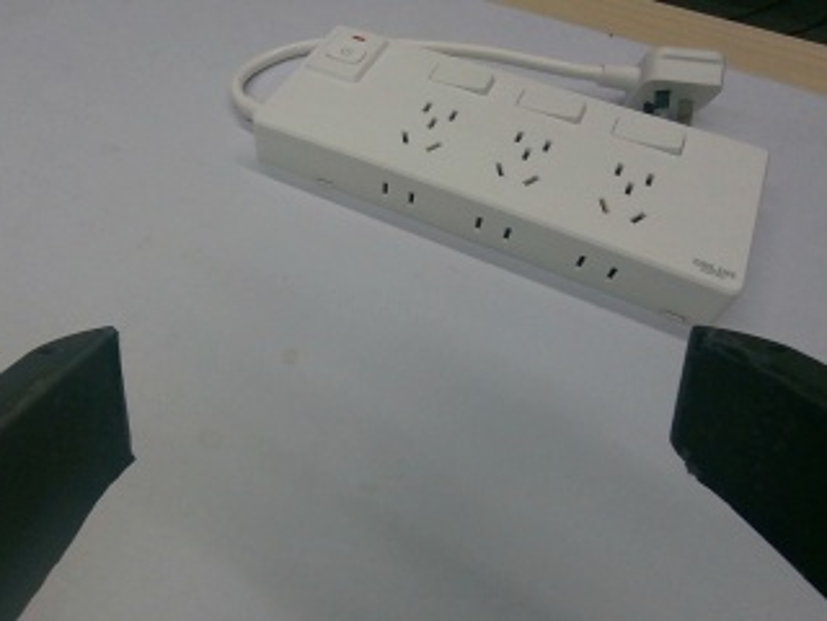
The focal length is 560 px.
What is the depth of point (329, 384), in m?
0.211
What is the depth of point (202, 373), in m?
0.214
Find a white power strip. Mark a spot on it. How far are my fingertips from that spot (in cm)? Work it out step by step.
Where the fingertips would meet: at (389, 342), depth ≈ 11.2 cm
White power strip: at (606, 192), depth ≈ 22.8 cm
Ahead = object depth - fingertip depth = 22.8 - 11.2 = 11.6 cm
Right of the fingertips ≈ 9.7 cm
Down from the fingertips ≈ -5.4 cm
Straight-line distance = sqrt(ahead^2 + right^2 + down^2) = sqrt(11.6^2 + 9.7^2 + (-5.4)^2) = 16.1 cm
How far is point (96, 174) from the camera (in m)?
0.274
